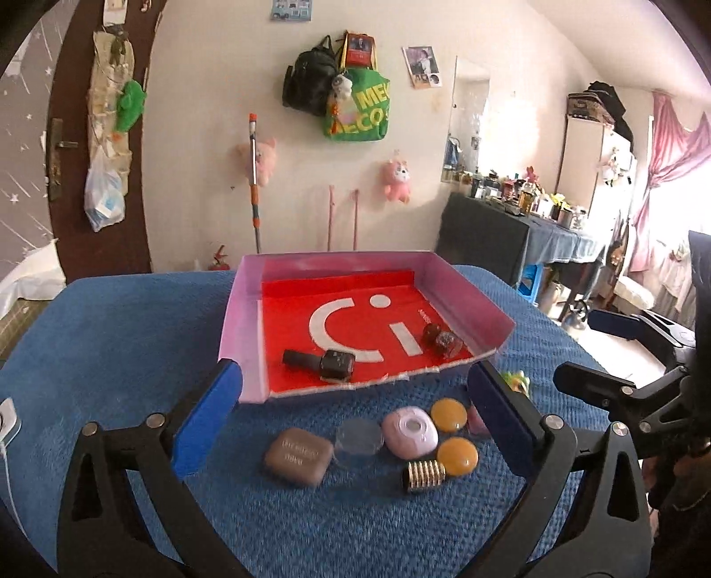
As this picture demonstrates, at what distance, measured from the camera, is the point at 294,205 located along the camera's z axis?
4.633 feet

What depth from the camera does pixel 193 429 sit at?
65 millimetres

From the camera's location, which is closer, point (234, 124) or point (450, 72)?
point (234, 124)

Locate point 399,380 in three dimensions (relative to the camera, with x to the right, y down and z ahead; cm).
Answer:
(4.4, 9.1, 24.6)

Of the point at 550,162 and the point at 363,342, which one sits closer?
the point at 363,342

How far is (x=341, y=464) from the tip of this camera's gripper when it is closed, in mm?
134

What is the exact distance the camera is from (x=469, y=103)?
1.383m

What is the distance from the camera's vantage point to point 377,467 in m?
0.195

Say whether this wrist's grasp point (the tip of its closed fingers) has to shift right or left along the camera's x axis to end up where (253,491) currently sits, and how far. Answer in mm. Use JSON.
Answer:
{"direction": "left", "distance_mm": 78}

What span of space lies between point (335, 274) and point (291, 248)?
115.5 centimetres

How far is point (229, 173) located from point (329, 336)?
1.245 metres

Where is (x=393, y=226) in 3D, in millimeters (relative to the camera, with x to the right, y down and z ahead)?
(250, -353, 1640)

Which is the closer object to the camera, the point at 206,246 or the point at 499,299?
the point at 499,299

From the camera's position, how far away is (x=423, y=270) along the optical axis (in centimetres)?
47.8

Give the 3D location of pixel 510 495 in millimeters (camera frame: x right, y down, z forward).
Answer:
(140, 188, 158)

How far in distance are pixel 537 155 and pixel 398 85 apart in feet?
4.415

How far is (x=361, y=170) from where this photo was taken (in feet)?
4.663

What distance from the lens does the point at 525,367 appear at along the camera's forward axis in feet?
1.022

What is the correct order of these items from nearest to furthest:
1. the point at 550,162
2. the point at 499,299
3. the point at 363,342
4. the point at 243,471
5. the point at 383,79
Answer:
the point at 243,471 → the point at 363,342 → the point at 499,299 → the point at 383,79 → the point at 550,162

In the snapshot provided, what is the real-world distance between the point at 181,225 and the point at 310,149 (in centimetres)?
81.4

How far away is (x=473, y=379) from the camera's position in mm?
100

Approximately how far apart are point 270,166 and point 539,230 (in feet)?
4.448

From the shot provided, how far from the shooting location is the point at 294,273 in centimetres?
41.1

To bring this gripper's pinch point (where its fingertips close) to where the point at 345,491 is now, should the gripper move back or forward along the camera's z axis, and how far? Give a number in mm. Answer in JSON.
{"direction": "forward", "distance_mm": 42}

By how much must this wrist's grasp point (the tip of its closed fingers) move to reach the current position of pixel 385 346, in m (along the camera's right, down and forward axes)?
(0.041, 0.044, 0.210)

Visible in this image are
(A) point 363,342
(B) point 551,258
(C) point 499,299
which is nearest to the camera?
(A) point 363,342

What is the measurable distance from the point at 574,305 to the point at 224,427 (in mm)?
2339
